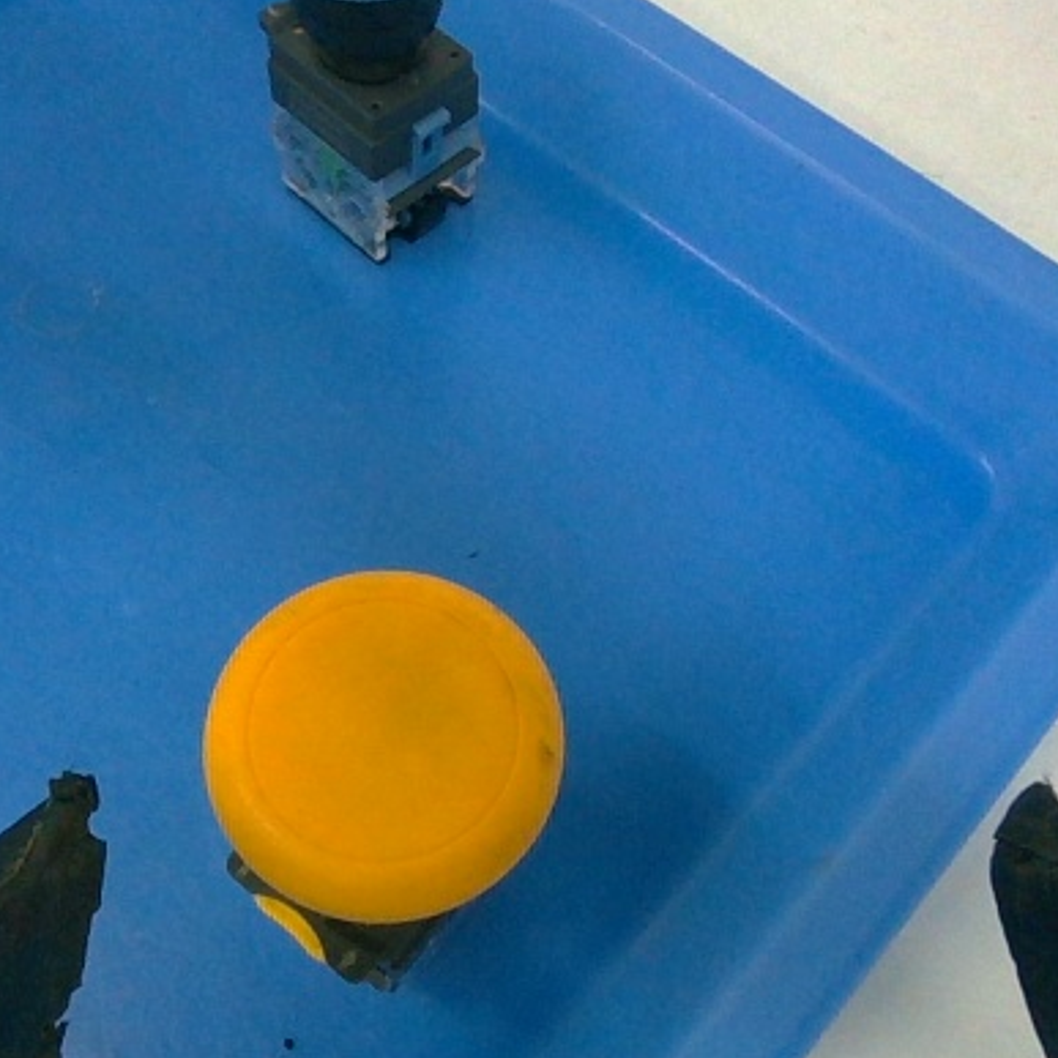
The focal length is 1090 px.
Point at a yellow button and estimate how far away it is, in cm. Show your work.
Pixel: (381, 744)
Edges: (256, 623), (496, 882)
Span in pixels = √((496 − 256)² + (882 − 623)²) = 353 px
True span ≈ 3.8 cm
Depth = focal length × true span ÷ span in pixels = 1090 × 3.8 ÷ 353 = 11.7 cm
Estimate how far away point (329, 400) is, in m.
0.22
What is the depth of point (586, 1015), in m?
0.17
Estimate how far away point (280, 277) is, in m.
0.23
